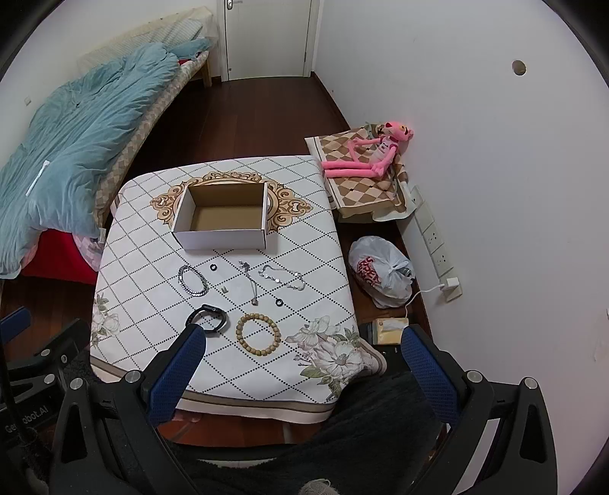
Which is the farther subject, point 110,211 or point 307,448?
point 110,211

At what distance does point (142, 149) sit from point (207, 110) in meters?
0.62

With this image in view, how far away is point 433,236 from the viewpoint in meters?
0.74

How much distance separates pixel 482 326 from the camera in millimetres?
524

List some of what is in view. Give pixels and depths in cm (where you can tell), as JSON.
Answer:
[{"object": "pink plush toy", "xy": [385, 149], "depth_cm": 82.1}, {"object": "silver chain bracelet", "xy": [193, 280]}, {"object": "empty white cardboard box", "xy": [222, 214], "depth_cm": 50.4}, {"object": "black wristband", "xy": [209, 316], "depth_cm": 40.2}, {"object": "wooden bead bracelet", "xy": [259, 334]}, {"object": "power strip", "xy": [434, 239], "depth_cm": 73.9}]

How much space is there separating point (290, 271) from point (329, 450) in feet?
1.09

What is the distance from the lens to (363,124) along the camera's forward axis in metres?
1.15

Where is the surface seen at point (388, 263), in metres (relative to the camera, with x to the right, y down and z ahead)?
(0.304, 0.015, 0.799)

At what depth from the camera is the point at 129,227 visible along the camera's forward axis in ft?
1.55

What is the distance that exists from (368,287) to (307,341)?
48.3 cm

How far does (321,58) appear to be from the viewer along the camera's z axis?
5.222ft

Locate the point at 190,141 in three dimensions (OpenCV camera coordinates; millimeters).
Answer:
(-748, -790, 1305)

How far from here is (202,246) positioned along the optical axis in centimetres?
45.4

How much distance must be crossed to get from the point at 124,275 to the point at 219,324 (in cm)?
26.7

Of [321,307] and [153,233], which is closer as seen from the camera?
[321,307]

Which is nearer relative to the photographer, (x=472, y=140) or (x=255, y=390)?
(x=255, y=390)

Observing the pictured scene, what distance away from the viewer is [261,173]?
0.57 meters

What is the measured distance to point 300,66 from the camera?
1836mm
